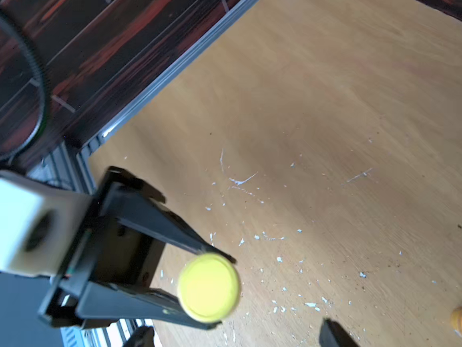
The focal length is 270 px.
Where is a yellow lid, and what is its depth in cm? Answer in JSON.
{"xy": [208, 283], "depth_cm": 14.4}
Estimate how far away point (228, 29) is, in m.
0.632
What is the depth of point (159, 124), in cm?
60.8
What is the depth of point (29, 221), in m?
0.102
